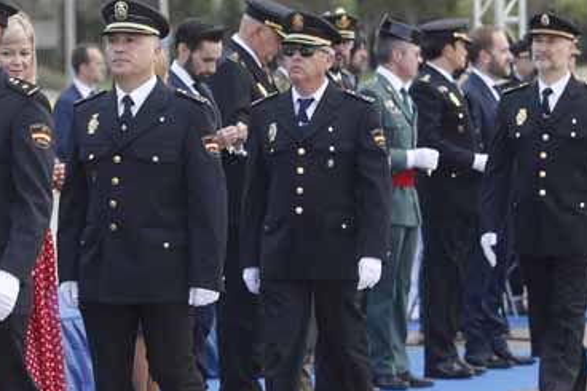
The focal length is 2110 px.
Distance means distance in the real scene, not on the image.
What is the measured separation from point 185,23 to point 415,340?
15.3 ft

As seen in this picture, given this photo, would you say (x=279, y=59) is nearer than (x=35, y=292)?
No

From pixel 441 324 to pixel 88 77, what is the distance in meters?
2.75

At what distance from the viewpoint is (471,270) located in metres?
13.3

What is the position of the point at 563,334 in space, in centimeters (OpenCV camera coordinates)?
(135, 70, 1068)

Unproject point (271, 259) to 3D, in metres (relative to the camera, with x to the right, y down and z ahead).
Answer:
(-0.09, 0.28, 9.24)

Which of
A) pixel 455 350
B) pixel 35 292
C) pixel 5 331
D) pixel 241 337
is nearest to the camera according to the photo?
pixel 5 331

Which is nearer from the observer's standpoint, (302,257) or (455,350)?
(302,257)

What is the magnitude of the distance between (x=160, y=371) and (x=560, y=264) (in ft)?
10.9

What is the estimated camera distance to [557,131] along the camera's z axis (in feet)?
35.4

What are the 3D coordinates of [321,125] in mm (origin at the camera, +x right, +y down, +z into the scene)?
(122, -308, 9280)

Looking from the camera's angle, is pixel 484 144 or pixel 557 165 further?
pixel 484 144

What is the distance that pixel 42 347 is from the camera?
8.68 m

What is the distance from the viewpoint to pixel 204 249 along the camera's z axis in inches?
310

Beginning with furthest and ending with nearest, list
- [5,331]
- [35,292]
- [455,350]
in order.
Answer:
1. [455,350]
2. [35,292]
3. [5,331]

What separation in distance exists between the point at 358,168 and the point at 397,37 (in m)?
2.87

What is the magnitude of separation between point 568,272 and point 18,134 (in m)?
4.40

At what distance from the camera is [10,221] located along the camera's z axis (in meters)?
7.07

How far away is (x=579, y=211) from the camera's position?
10.7m

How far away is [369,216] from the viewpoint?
9.20m

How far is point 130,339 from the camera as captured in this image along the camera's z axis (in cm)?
805

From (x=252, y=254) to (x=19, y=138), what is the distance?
2.56 m

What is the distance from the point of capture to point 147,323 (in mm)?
8043
